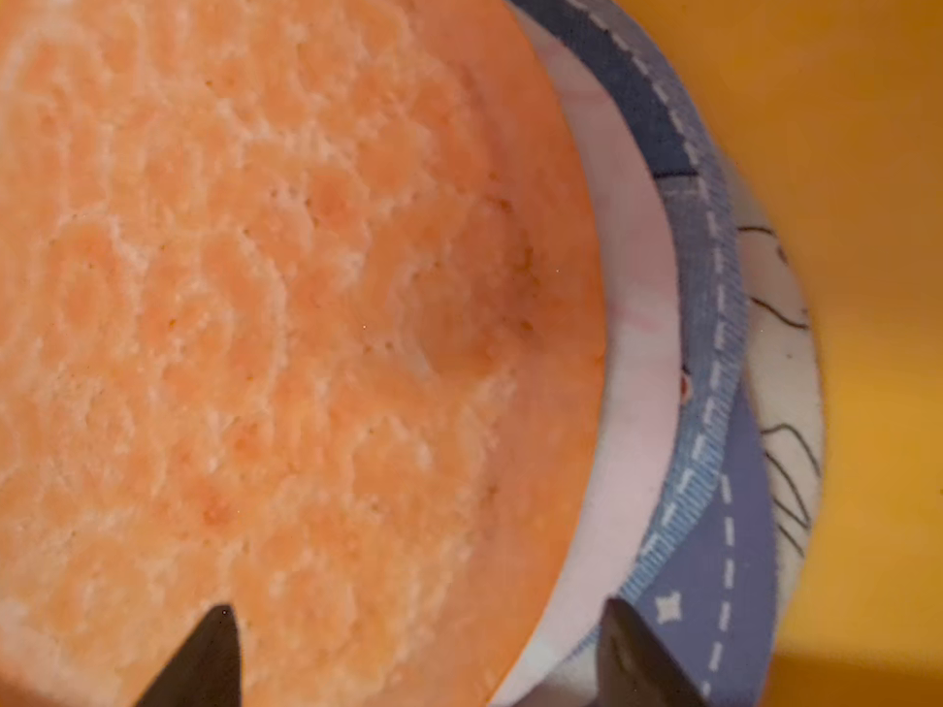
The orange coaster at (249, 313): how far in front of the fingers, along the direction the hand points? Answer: Around 64 mm.
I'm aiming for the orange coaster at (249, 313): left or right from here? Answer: Left.
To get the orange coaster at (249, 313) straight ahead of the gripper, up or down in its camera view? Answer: Up.
